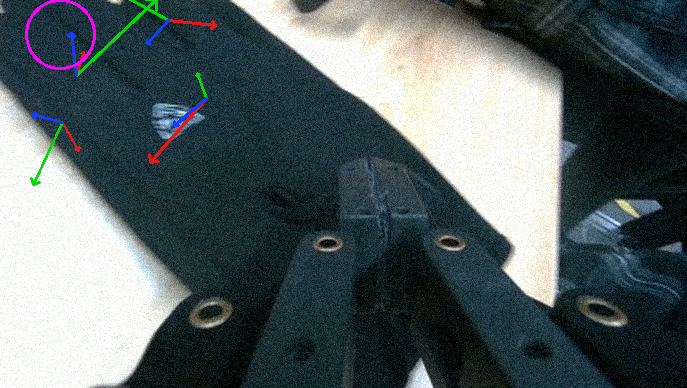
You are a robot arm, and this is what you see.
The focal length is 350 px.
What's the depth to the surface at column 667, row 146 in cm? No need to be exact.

33

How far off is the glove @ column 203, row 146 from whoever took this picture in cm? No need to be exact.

15

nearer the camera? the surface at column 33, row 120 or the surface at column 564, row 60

surface at column 33, row 120

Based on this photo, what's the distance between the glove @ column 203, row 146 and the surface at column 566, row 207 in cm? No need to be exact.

43

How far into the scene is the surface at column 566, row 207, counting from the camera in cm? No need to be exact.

42

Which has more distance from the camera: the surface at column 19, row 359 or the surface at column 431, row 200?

surface at column 431, row 200

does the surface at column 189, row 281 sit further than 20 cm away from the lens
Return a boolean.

false

